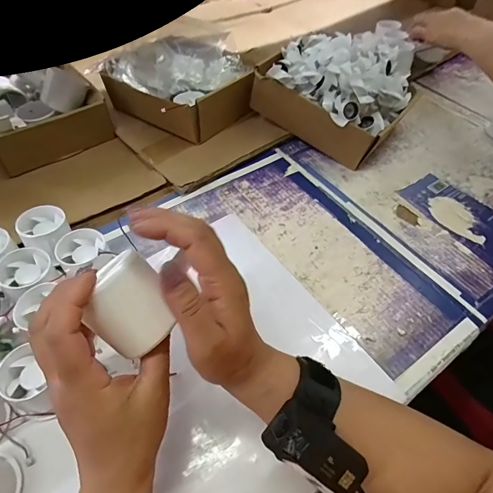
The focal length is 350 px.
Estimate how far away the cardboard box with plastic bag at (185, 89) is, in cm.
58.9
